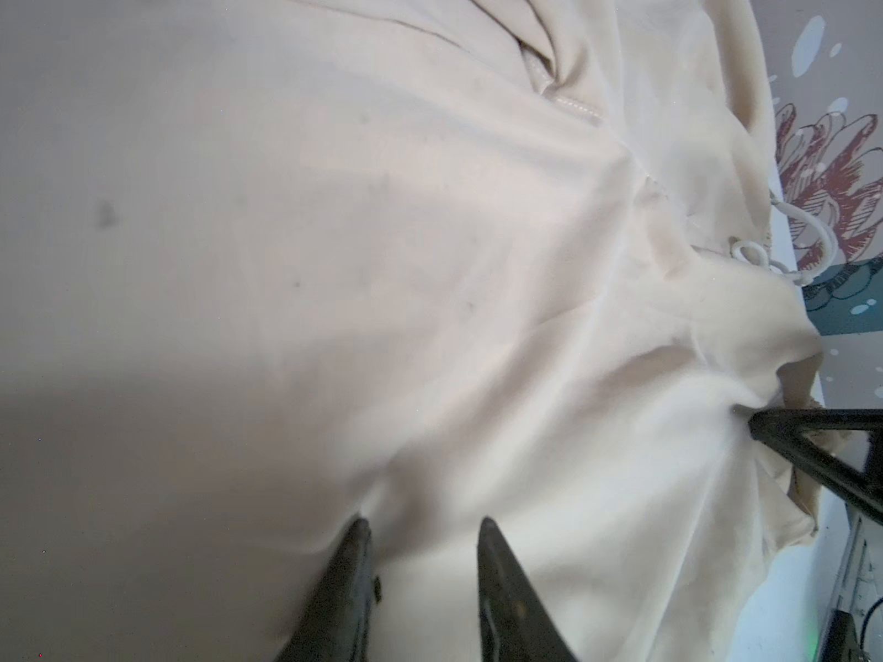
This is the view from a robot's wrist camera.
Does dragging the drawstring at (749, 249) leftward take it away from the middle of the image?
No

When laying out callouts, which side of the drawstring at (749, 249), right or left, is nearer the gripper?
Left

